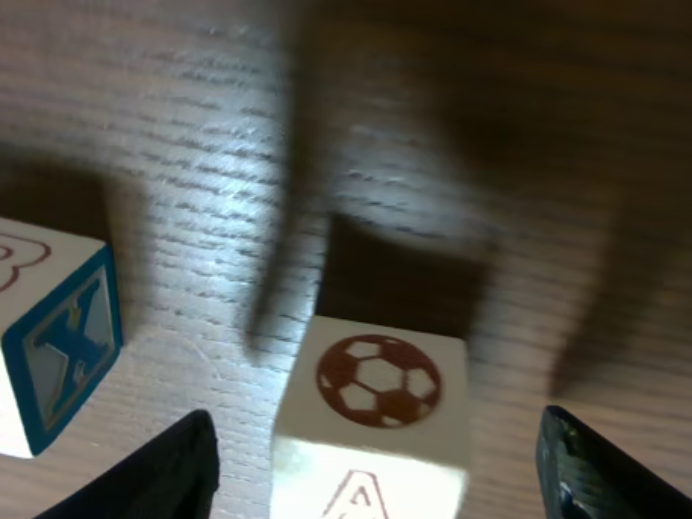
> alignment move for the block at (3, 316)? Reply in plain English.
Needs 5 cm left and 3 cm up to point at the block at (3, 316).
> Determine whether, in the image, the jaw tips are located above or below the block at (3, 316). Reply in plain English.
In the image, the jaw tips are below the block at (3, 316).
